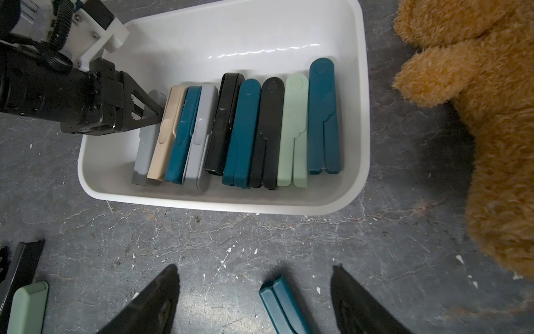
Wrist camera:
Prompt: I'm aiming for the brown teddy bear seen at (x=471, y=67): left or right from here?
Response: right

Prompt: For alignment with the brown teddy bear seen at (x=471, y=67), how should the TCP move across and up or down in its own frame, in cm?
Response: right by 20.4 cm / up by 8.7 cm

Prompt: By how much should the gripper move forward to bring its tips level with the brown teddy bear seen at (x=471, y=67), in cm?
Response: around 13.9 cm

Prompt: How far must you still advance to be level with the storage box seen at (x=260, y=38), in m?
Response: around 0.260 m

